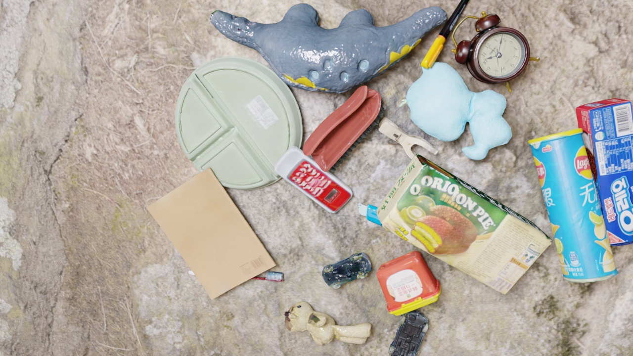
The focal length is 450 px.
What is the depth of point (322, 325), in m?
0.779
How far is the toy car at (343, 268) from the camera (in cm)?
78.9
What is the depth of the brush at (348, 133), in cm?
70.7
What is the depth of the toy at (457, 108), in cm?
68.2
